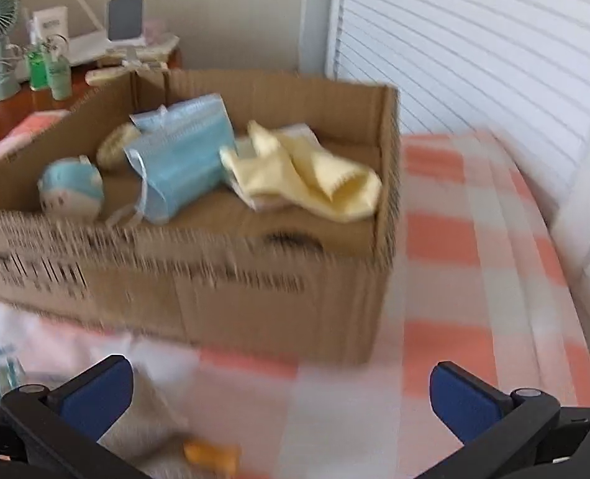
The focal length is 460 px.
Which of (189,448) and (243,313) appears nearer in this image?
(189,448)

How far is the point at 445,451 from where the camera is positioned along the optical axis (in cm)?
20.1

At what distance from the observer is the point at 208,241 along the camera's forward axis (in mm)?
194

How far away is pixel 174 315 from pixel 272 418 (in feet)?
0.237

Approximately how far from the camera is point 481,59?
1.601 ft

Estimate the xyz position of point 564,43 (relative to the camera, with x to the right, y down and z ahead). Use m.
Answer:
(0.253, -0.185, 0.353)

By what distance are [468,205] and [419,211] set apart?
0.048 meters

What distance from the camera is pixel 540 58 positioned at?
1.284 feet

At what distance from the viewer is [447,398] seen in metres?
0.121

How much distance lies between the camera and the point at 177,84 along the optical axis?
40.9cm

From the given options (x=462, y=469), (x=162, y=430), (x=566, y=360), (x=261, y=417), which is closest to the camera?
(x=462, y=469)

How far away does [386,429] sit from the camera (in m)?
0.213

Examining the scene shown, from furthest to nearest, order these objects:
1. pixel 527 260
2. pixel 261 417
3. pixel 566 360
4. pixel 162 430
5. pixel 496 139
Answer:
1. pixel 496 139
2. pixel 527 260
3. pixel 566 360
4. pixel 261 417
5. pixel 162 430

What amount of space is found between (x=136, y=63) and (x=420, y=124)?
48.3 cm

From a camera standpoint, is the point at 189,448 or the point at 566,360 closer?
the point at 189,448

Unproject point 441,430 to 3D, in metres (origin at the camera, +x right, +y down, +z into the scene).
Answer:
(0.074, 0.095, 0.211)

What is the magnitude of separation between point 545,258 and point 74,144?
1.255ft

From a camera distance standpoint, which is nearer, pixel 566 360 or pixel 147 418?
pixel 147 418

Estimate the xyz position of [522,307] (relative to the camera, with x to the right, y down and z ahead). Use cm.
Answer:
(15.1, 4.4, 27.9)

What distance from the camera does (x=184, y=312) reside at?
22.8cm

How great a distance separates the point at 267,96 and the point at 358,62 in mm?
514

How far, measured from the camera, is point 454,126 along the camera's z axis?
1.864 feet

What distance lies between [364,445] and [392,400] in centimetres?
3.0
